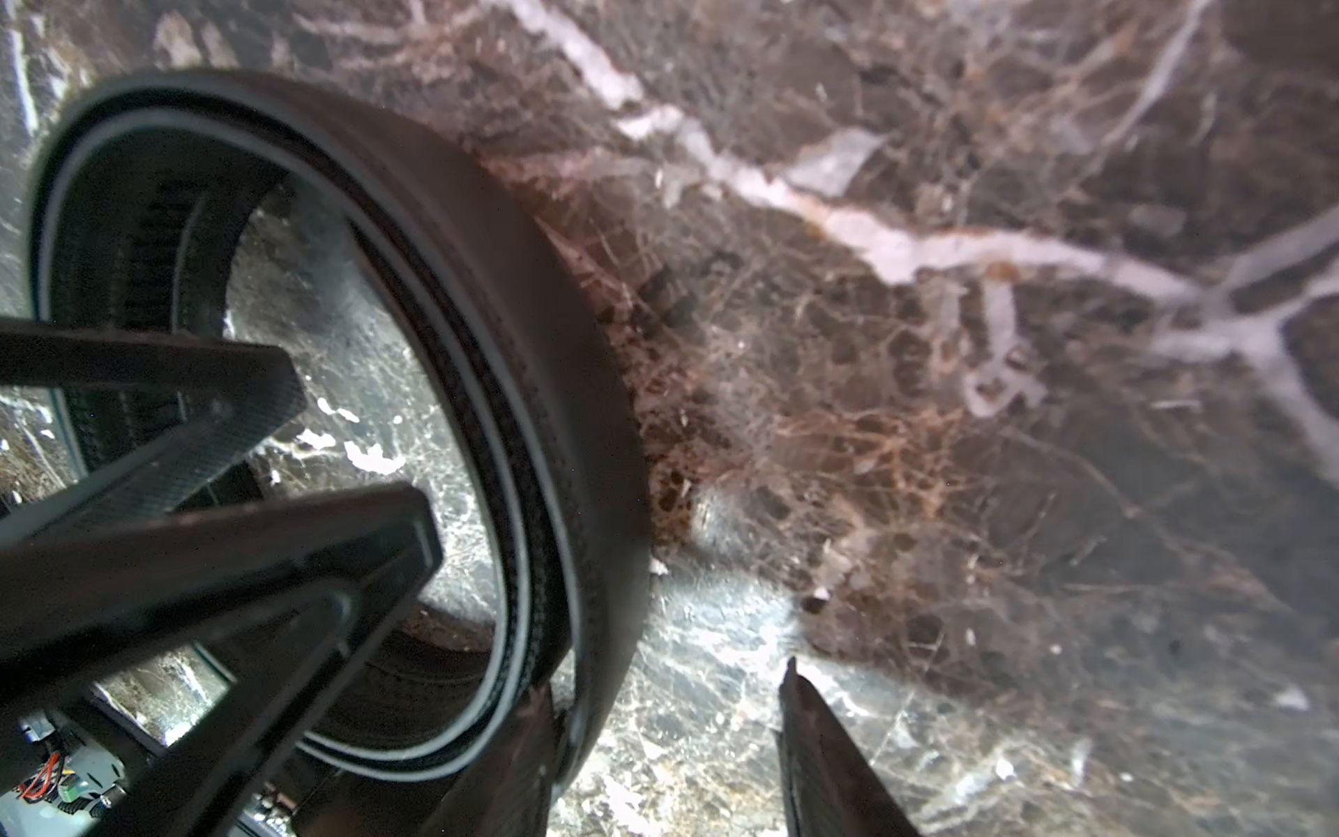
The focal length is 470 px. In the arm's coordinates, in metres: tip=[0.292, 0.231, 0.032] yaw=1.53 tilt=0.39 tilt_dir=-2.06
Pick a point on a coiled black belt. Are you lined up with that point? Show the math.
Coiled black belt: at (169, 152)
Going straight down, the gripper lands at: (695, 629)
Gap right in the image ≈ -0.102 m
Gap up in the image ≈ 0.097 m
Image right, in the arm's axes = (cos(yaw), sin(yaw)) = (cos(1.53), sin(1.53)) = (0.041, 0.999)
Image up, in the arm's axes = (-sin(yaw), cos(yaw)) = (-0.999, 0.041)
Move = gap right × image right + gap up × image up = -0.102 × (0.041, 0.999) + 0.097 × (-0.999, 0.041) = (-0.101, -0.098) m
Goal = tip + move = (0.292, 0.231) + (-0.101, -0.098) = (0.191, 0.133) m
Length of the move = √((-0.101)² + (-0.098)²) = 0.141 m
Lined up (within 0.02 m)? 0.141 ≥ 0.02, so no
